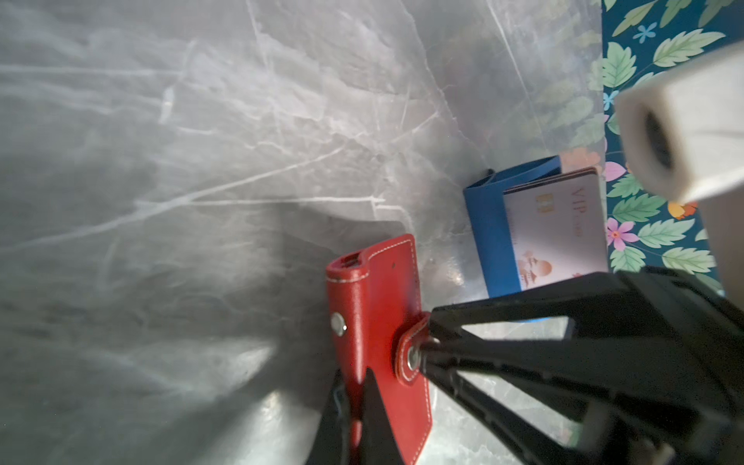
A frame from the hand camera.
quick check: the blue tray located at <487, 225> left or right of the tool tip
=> To reach the blue tray located at <487, 225>, the hand has to go right.
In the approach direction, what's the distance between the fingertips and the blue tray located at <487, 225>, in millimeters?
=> The forward offset of the blue tray located at <487, 225> from the gripper's fingertips along the gripper's pointing direction is 103 millimeters.
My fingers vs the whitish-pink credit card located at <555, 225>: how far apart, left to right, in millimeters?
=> Taken left-right from the claw, the whitish-pink credit card located at <555, 225> is located 128 millimeters right.
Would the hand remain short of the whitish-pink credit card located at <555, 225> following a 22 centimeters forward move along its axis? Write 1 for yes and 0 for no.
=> 0
